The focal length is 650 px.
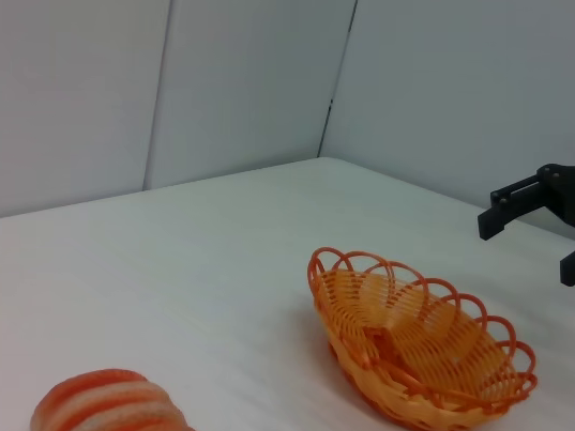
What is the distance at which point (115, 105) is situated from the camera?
0.56 meters

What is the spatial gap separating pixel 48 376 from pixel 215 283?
16.3cm

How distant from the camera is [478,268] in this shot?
2.091ft

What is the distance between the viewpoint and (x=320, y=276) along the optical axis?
441 millimetres

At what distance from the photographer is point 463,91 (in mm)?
858

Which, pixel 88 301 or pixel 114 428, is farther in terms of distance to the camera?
pixel 88 301

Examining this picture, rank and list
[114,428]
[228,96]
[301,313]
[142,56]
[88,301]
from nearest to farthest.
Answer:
[114,428] < [88,301] < [301,313] < [142,56] < [228,96]

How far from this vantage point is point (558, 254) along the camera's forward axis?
0.75m

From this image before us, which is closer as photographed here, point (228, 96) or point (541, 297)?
point (541, 297)

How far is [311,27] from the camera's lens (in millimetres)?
813

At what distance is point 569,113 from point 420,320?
0.48 metres

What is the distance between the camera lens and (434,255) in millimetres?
649

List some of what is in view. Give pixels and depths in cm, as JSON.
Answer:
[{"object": "table", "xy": [149, 283], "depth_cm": 45.5}]

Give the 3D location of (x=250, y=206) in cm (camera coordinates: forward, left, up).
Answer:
(66.1, 3.8, 0.9)

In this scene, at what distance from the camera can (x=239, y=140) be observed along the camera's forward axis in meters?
0.76

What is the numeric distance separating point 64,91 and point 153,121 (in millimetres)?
114

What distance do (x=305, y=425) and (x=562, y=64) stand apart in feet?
2.04

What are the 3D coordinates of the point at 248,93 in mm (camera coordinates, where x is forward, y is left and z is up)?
(741, 44, 139)
